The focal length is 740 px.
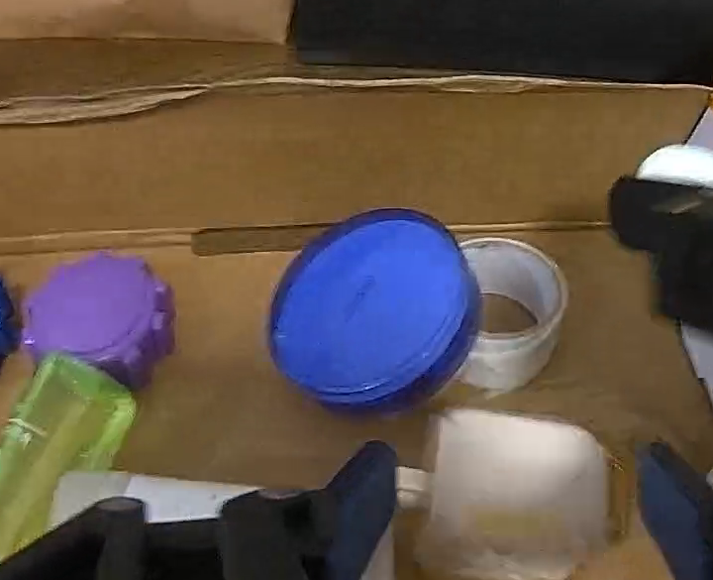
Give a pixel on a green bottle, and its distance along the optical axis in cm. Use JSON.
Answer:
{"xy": [38, 468], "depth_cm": 18.9}

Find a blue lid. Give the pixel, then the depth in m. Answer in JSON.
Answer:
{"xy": [370, 310], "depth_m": 0.221}

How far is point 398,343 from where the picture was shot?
0.694ft

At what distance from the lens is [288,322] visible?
234 millimetres

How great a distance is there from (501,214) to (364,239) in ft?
0.203

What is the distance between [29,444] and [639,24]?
1.055 feet

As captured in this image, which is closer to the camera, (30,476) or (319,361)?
(30,476)

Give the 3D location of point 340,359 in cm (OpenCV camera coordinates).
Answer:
(-0.5, 2.0, 21.8)

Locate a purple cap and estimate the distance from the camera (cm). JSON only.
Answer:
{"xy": [97, 315], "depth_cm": 23.2}

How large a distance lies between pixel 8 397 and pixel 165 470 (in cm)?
6.6

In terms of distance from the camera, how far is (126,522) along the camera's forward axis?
0.095m

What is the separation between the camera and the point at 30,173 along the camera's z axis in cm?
24.8

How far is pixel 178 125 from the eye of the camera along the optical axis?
0.238m

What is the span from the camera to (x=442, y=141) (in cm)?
24.6

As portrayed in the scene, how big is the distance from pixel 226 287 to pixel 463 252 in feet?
0.281

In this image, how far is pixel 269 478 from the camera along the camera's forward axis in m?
0.217

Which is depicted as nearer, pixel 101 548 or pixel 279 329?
pixel 101 548

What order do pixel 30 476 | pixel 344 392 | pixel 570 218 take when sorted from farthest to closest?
pixel 570 218 → pixel 344 392 → pixel 30 476

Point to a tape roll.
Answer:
[518,326]

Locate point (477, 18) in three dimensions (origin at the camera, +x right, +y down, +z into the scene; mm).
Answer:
(55, -132, 340)

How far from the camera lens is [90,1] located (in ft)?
1.211
